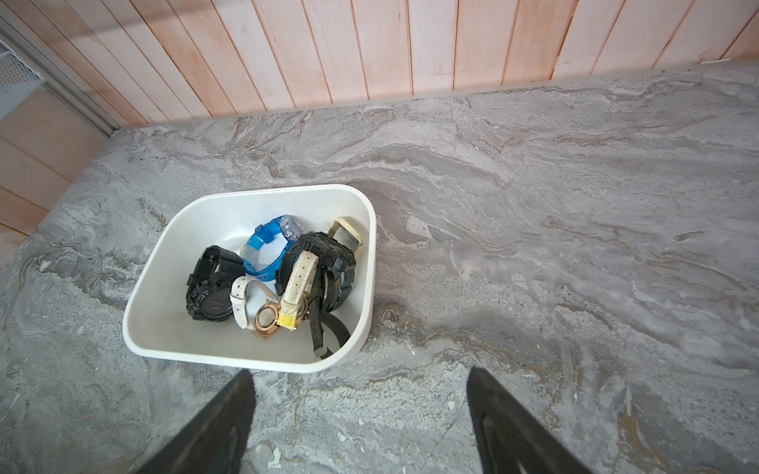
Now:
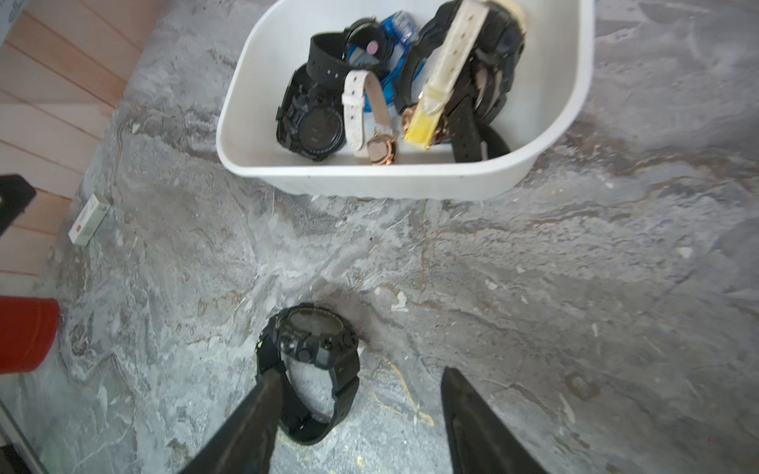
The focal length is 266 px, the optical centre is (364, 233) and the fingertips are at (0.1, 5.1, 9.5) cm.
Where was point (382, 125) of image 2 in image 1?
[270, 297]
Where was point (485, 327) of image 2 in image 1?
out of view
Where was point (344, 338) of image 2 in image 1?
out of view
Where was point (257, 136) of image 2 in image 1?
[166, 301]
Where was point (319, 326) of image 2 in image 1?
out of view
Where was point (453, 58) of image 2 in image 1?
[296, 287]
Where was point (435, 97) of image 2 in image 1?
[289, 306]
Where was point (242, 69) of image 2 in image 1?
[160, 249]
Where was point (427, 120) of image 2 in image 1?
[289, 315]
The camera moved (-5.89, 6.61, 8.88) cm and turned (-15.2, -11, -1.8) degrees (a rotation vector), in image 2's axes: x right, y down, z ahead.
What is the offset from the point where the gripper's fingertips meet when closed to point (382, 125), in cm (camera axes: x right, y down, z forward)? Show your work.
Match in image 1: (270, 297)
Lens distortion: small, but non-square pixels can throw off triangulation
Estimated depth ≈ 21.9 cm
Right of the camera ≈ 1.5 cm
Down from the camera ≈ -8.3 cm
From the fingertips = (right, down, depth) - fingertips = (1.5, -8.3, 21.9) - (0.1, 5.1, 9.5) = (1.4, -13.4, 12.4) cm
Between the fingers? no
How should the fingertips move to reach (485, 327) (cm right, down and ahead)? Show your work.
Match in image 1: out of view, so can't triangulate
Estimated depth ≈ 16.8 cm
Right of the camera ≈ 7.7 cm
Down from the camera ≈ 5.5 cm
From the fingertips = (right, down, depth) - fingertips = (7.7, 5.5, 16.8) - (0.1, 5.1, 9.5) = (7.6, 0.4, 7.3) cm
Between the fingers? no
